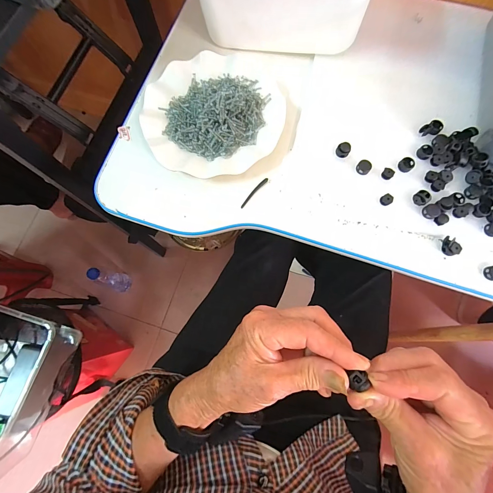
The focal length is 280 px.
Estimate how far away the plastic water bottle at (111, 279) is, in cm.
86.6
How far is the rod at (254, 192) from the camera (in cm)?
35.7
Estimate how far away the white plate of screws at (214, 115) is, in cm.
36.0
